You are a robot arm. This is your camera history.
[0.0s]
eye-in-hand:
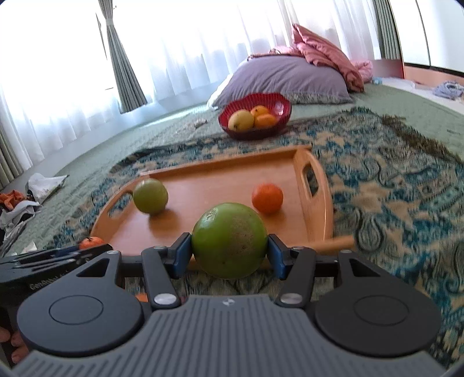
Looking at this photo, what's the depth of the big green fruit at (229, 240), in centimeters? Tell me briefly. 11.9 cm, roughly.
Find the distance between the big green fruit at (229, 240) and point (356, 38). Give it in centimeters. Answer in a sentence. It comes to 182.0 cm.
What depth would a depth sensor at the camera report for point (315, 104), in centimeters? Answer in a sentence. The camera is 80.1 cm from point (315, 104).
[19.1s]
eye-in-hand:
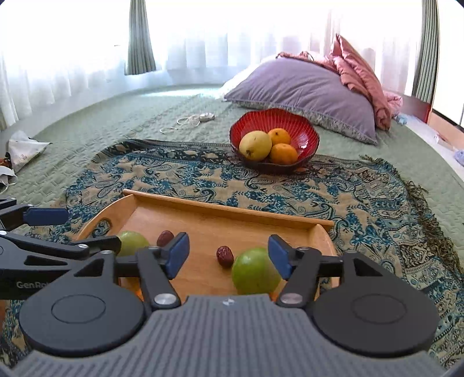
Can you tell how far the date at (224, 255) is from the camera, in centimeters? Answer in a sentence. That's 27.0 cm.
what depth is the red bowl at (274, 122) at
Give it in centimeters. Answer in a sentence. I'd estimate 55.9 cm.
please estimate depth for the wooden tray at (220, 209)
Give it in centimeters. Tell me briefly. Estimated at 34.4 cm.
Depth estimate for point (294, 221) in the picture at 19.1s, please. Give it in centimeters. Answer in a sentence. I'd estimate 32.2 cm.
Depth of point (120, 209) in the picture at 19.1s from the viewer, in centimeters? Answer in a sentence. Its depth is about 34.0 cm.
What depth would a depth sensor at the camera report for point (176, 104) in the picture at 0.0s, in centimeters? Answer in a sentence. Point (176, 104) in the picture at 0.0s sits about 175.4 cm away.
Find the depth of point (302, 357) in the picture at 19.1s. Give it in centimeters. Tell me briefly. Approximately 3.4 cm.
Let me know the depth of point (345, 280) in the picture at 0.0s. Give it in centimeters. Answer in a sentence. That's 6.2 cm.
